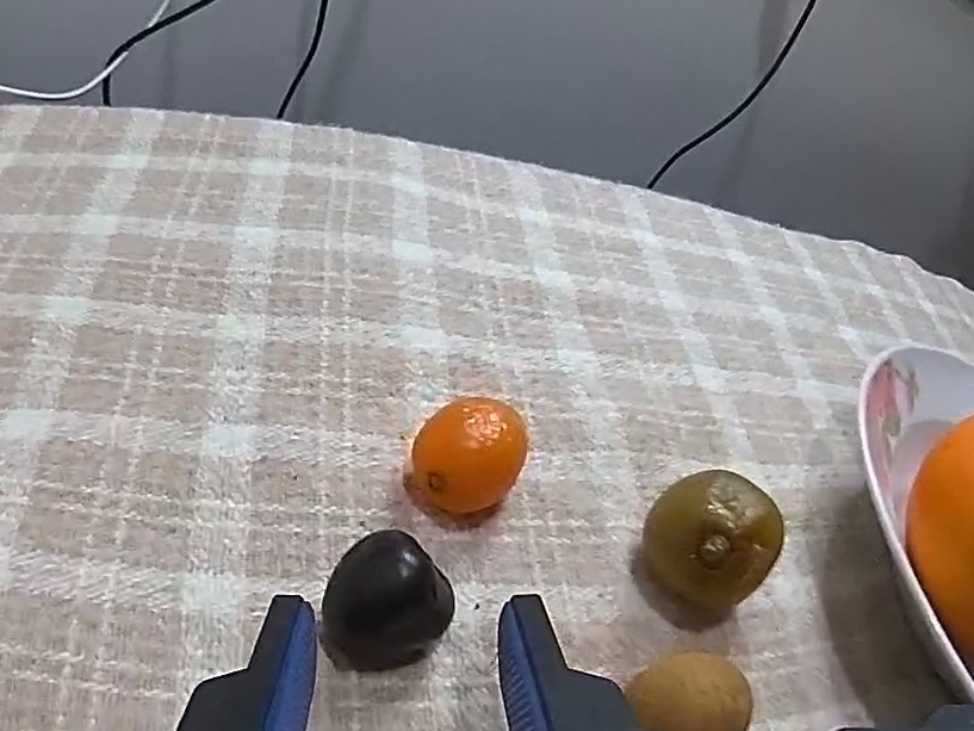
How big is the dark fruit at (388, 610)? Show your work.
Actual size ≈ 2.3 cm
Endpoints: (339, 561), (426, 649)
Size in the image = √((426 - 339)² + (649 - 561)²) = 124 px
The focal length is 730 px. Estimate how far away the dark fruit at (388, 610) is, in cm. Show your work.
Depth = focal length · actual size / size in the image = 730 · 2.3 / 124 = 13.5 cm
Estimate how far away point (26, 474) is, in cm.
14.4
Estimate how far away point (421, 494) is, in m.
0.17
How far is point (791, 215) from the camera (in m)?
0.50
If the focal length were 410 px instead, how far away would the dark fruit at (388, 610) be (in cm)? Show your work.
Depth = focal length · actual size / size in the image = 410 · 2.3 / 124 = 7.6 cm
